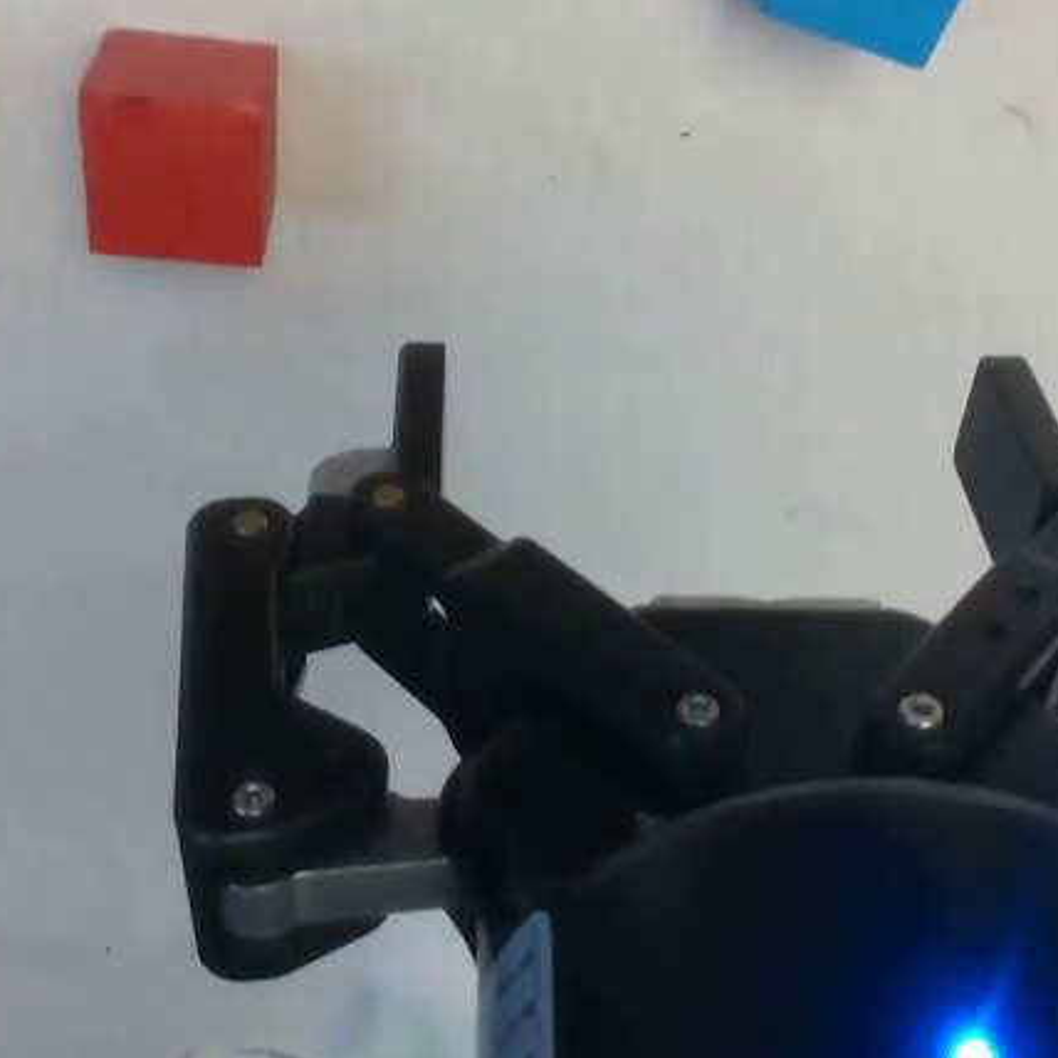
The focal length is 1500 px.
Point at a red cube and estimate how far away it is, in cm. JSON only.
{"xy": [179, 107], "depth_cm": 41.5}
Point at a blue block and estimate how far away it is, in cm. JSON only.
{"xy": [871, 25], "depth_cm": 40.6}
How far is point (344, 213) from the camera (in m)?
0.488
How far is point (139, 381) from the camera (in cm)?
52.5
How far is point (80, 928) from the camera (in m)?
0.708
